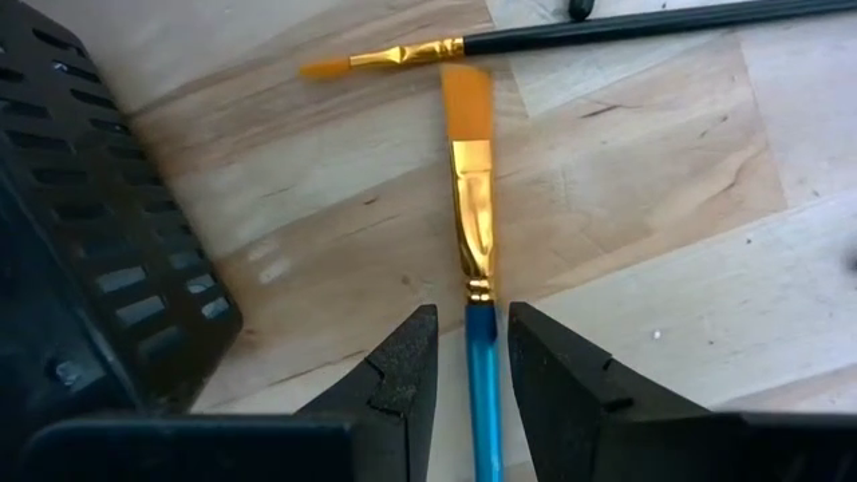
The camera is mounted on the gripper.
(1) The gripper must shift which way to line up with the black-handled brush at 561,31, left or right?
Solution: right
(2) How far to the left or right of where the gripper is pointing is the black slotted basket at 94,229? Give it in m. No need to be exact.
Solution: left: 0.07
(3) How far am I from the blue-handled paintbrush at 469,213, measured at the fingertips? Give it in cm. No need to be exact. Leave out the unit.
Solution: 3
